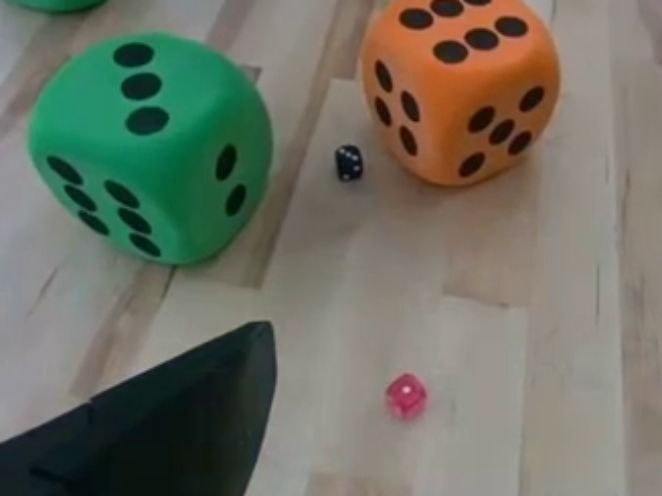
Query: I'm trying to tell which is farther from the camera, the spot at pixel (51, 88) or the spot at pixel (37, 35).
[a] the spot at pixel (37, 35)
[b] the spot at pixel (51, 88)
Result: a
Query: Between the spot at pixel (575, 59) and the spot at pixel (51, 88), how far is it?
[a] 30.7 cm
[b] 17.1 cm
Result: a
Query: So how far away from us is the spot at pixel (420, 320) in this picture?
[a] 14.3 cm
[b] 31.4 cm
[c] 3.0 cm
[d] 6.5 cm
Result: b
